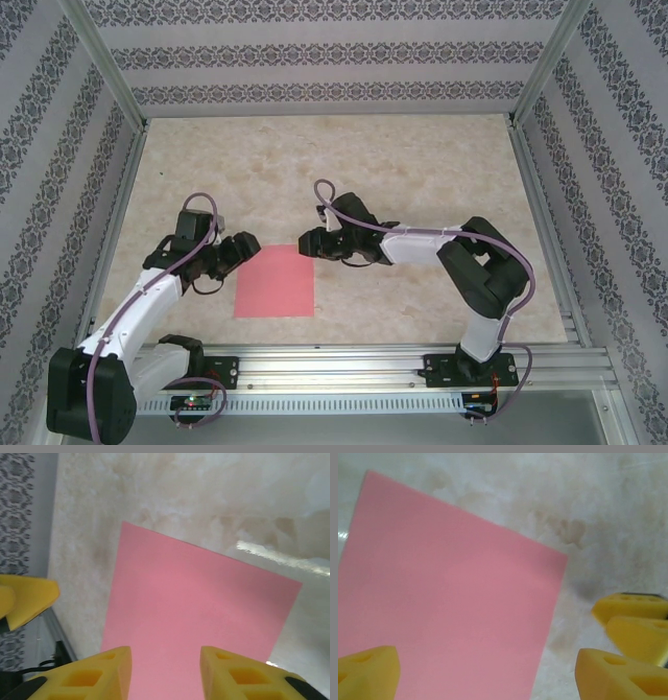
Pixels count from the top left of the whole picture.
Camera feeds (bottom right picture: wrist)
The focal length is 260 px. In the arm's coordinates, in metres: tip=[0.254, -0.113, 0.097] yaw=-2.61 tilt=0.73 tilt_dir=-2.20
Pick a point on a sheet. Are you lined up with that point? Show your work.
Sheet: at (444, 602)
Where the gripper would land if lowered straight down: (400, 600)
Gap right in the picture ~ 0.031 m
Gap up in the picture ~ -0.008 m
Picture right, in the arm's axes = (cos(yaw), sin(yaw)) = (cos(-2.61), sin(-2.61)) = (-0.862, -0.507)
Picture up, in the arm's axes = (-sin(yaw), cos(yaw)) = (0.507, -0.862)
Move = gap right * picture right + gap up * picture up = 0.031 * (-0.862, -0.507) + (-0.008) * (0.507, -0.862) = (-0.031, -0.009) m
New position = tip + move = (0.254, -0.113) + (-0.031, -0.009) = (0.223, -0.122) m
Length of the move = sqrt((-0.031)**2 + (-0.009)**2) = 0.032 m
Lined up (within 0.02 m)? 0.032 >= 0.02, so no
